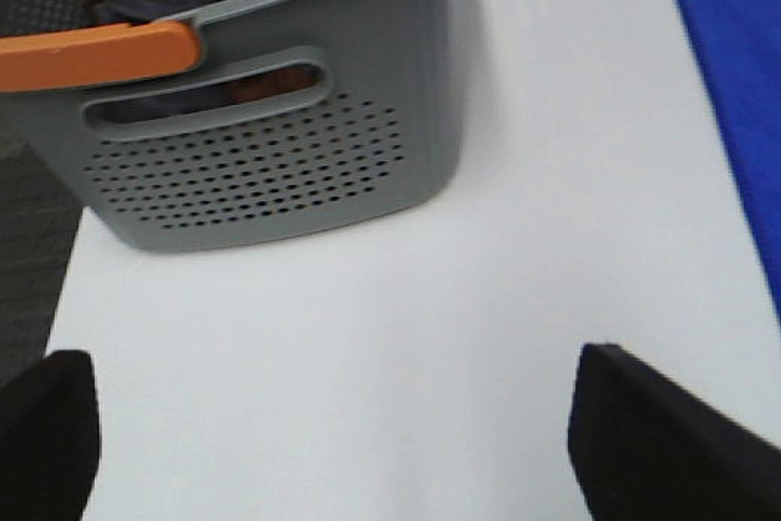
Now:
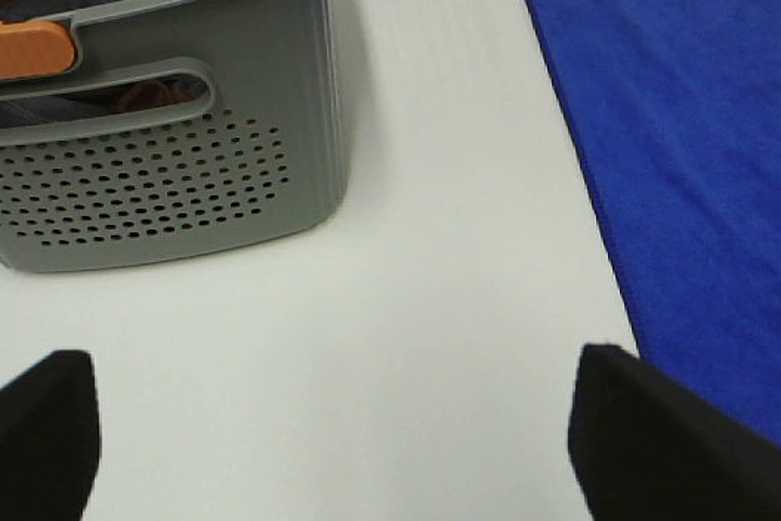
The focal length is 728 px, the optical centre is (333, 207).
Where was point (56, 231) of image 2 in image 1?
[177, 215]
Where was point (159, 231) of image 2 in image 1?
[273, 212]
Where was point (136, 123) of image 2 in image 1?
[254, 113]
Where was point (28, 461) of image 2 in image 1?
on the gripper
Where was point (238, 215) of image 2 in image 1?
[351, 194]
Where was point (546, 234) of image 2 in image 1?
[682, 205]
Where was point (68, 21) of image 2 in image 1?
[192, 20]
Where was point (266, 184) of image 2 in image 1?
[380, 163]
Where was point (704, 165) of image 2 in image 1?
out of view
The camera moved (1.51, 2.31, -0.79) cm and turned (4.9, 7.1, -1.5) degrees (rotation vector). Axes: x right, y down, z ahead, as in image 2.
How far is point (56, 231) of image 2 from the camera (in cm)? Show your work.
Same point in image 1: (177, 215)
Lens distortion: small
With the camera's turn undone = (177, 215) rotated by (-4.9, -7.1, 1.5) degrees = (78, 273)
Disparity in y = 273 - 231 = 42 px
Pixels from centre = 273 - 207 = 66 px
Depth = (focal length · move down - pixels from centre · move ahead) / disparity = (728 · 2.31 - 66 · (-0.79)) / 42 = (1681.68 - (-52.14)) / 42 = 1733.82 / 42 = 41.3 cm
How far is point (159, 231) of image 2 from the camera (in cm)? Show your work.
Same point in image 1: (273, 212)
Lens distortion: small
With the camera's turn undone = (273, 212) rotated by (-4.9, -7.1, 1.5) degrees = (179, 272)
Disparity in y = 272 - 231 = 41 px
Pixels from centre = 272 - 207 = 65 px
Depth = (focal length · move down - pixels from centre · move ahead) / disparity = (728 · 2.31 - 65 · (-0.79)) / 41 = (1681.68 - (-51.35)) / 41 = 1733.03 / 41 = 42.3 cm
